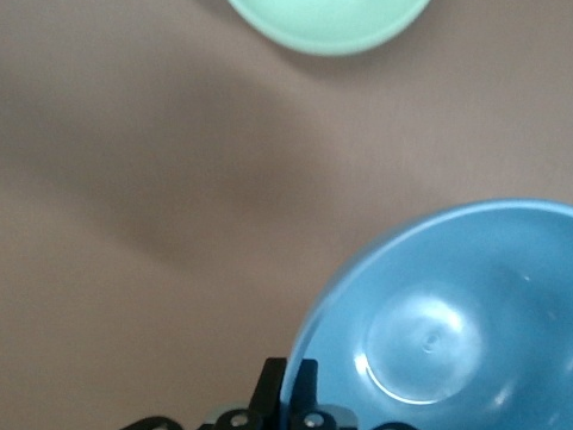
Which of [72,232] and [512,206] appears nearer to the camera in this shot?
[512,206]

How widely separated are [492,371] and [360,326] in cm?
6.0

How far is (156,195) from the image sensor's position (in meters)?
0.32

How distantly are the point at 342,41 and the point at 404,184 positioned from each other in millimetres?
120

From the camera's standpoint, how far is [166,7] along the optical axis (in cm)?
28.5

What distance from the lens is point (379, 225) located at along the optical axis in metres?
0.34

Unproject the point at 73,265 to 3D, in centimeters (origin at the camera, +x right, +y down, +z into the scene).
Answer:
(-14.6, 3.5, 32.5)

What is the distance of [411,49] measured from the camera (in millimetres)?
303

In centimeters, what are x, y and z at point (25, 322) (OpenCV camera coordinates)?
(-18.3, 7.6, 33.4)

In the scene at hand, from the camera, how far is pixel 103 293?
0.33 m

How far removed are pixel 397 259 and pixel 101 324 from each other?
0.25m

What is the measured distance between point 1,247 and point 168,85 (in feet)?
0.51

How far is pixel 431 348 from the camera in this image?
7.52 inches

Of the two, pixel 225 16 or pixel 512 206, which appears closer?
pixel 512 206

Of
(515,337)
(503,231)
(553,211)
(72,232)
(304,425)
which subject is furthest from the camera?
(72,232)

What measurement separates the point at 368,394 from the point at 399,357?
0.02 metres

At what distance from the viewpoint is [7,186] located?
0.31 metres

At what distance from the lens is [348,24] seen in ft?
0.86

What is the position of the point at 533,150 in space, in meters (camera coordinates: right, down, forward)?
(0.184, -0.048, 0.331)

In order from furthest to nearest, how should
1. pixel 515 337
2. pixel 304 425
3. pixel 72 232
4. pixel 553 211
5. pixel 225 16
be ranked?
pixel 72 232
pixel 225 16
pixel 515 337
pixel 553 211
pixel 304 425

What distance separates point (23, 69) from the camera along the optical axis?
0.945 ft

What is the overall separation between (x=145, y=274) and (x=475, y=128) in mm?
257
